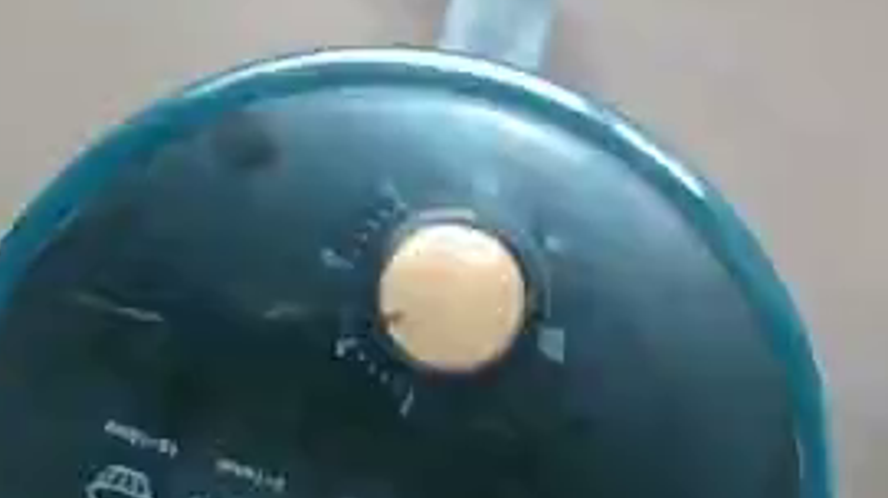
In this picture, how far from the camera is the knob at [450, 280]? 265 mm, roughly.
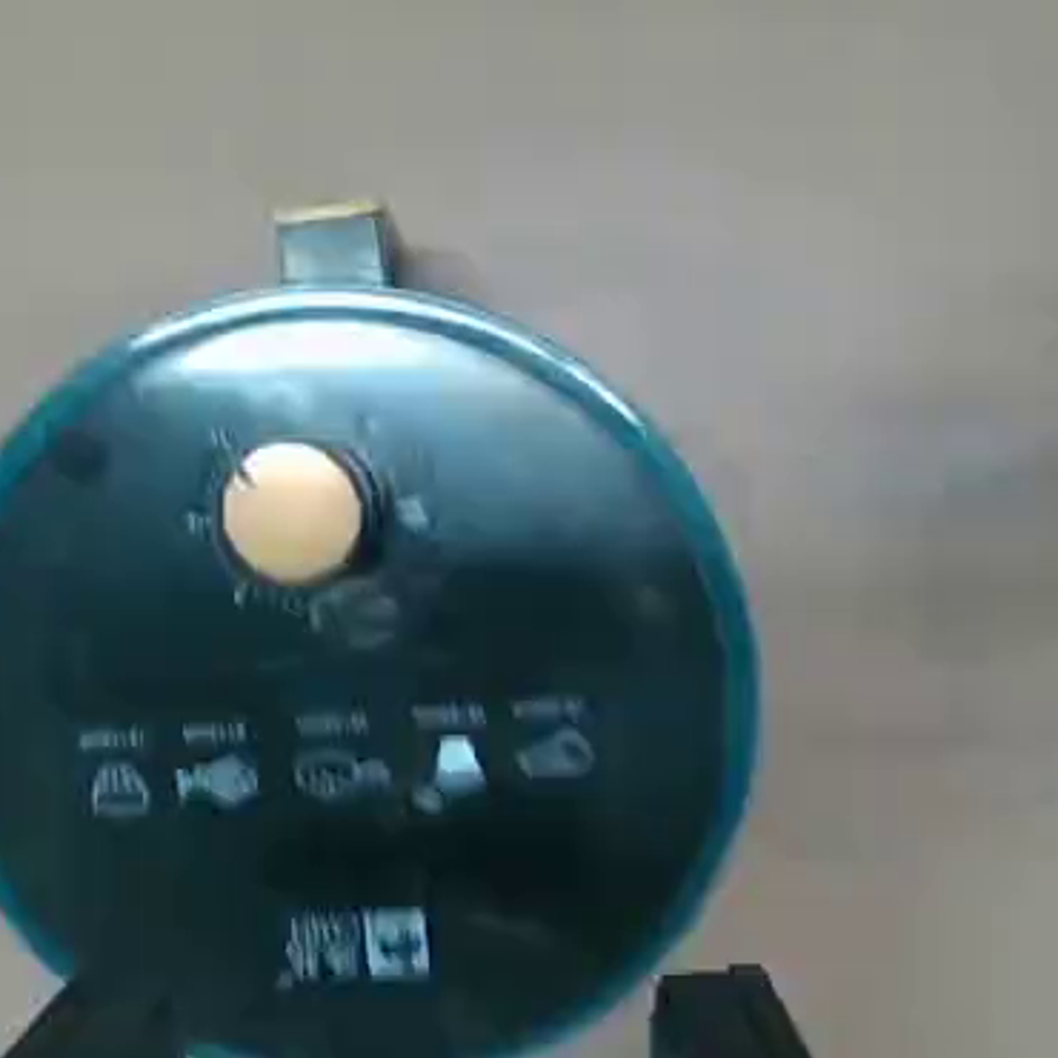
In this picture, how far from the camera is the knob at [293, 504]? 246 mm, roughly.
